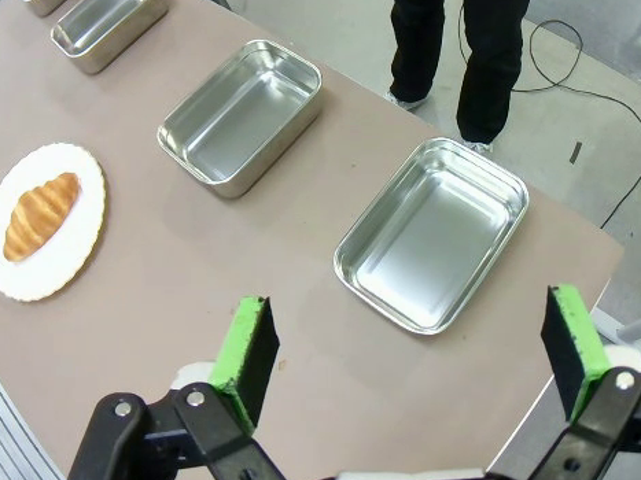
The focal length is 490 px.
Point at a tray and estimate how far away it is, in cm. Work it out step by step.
Position in the image: (424, 246)
Edges: (379, 195), (486, 272)
Span in pixels = √((486 − 379)² + (272 − 195)²) = 132 px
Actual span ≈ 13.0 cm
Distance from the camera = focal length × actual span / span in pixels = 490 × 13.0 / 132 = 48.3 cm
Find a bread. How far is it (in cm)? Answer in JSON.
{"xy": [43, 209], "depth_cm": 51.9}
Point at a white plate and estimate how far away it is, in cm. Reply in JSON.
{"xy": [36, 277], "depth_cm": 49.2}
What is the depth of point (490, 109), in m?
1.39
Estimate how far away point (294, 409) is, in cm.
43.6
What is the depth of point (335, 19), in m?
1.95
